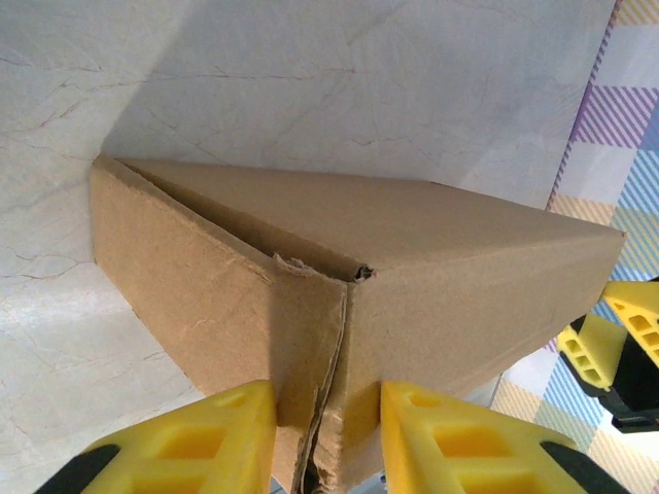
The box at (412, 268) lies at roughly 91 mm from the camera.
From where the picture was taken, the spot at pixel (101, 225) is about 178 mm away.
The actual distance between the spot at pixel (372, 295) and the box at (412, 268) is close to 15 mm.
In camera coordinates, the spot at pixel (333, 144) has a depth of 279 mm.
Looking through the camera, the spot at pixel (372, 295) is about 82 mm away.
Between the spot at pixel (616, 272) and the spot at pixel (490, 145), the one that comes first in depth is the spot at pixel (490, 145).
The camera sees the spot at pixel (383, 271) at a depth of 83 mm.
